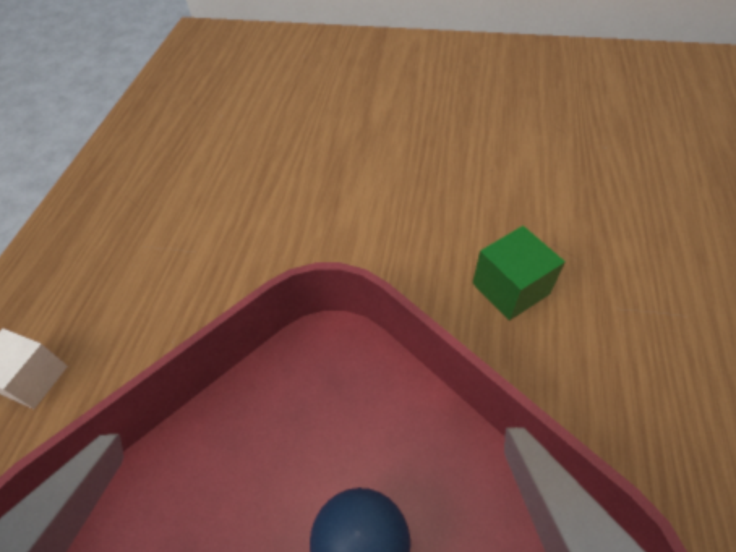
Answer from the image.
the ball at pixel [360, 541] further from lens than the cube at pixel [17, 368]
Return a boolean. false
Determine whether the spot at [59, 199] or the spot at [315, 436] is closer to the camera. the spot at [315, 436]
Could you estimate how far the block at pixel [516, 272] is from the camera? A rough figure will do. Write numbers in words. two hundred eighty-one millimetres
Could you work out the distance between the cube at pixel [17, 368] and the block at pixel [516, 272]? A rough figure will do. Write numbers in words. two hundred seventy-four millimetres
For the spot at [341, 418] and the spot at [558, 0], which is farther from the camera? the spot at [558, 0]
